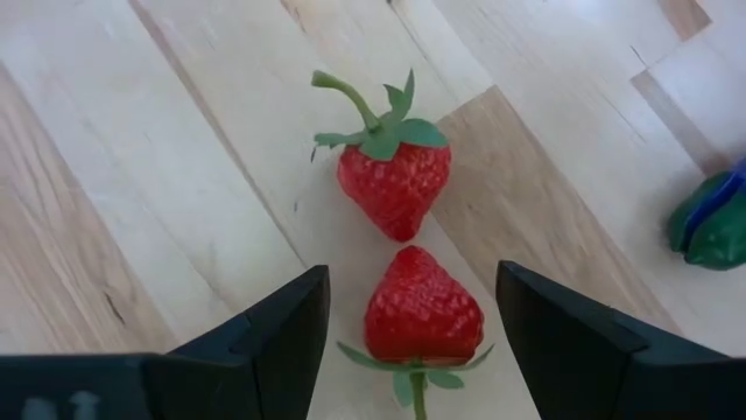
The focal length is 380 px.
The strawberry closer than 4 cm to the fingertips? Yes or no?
yes
